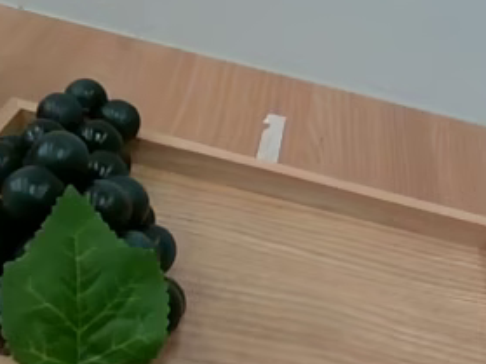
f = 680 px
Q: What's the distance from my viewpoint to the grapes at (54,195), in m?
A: about 0.230 m
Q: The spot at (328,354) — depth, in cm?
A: about 26.4 cm
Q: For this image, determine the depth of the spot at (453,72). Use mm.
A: about 460 mm
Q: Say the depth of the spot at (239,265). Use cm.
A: about 29.8 cm
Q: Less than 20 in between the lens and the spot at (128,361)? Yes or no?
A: yes
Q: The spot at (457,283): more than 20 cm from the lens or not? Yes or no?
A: yes
